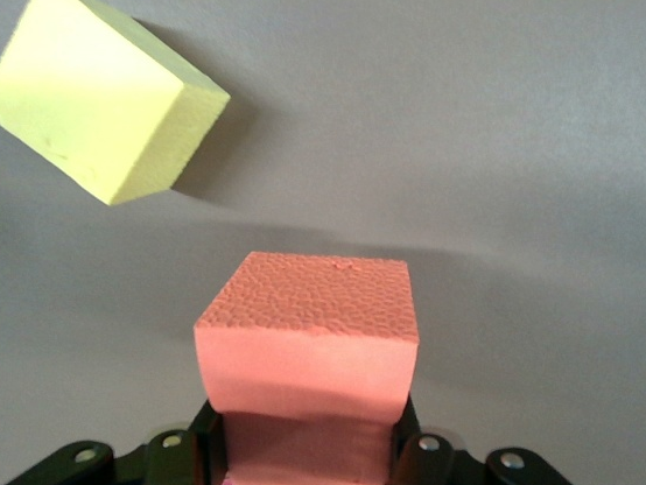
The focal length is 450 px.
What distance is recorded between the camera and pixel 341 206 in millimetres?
236

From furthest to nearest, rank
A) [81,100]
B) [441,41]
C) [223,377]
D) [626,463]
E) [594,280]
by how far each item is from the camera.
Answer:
[626,463]
[594,280]
[441,41]
[81,100]
[223,377]

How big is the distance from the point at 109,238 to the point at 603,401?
29.3cm

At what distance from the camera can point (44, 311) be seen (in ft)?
0.88

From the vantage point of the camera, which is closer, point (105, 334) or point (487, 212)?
point (487, 212)

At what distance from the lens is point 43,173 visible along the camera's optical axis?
0.25 m

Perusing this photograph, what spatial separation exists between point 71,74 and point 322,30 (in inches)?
4.35

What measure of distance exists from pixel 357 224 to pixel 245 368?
132 millimetres

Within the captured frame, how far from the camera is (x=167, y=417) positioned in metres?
0.28

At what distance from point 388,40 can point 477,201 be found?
90mm

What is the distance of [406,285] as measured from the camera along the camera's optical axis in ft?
0.48

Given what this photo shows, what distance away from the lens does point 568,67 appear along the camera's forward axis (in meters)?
0.21

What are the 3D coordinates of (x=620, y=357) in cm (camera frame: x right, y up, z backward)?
(16.5, -6.4, -24.1)

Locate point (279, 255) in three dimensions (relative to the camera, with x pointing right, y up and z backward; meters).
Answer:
(-0.016, -0.005, -0.169)

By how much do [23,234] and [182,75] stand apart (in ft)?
0.48

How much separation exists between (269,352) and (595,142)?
19.4 centimetres

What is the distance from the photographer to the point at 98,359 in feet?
0.90

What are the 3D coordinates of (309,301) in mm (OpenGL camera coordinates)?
(-4, -17, -131)

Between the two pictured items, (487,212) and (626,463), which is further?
(626,463)

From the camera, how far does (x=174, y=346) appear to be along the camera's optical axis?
26.6 centimetres

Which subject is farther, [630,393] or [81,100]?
[630,393]

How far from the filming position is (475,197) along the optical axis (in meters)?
0.23

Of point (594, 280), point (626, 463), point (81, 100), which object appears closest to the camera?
point (81, 100)
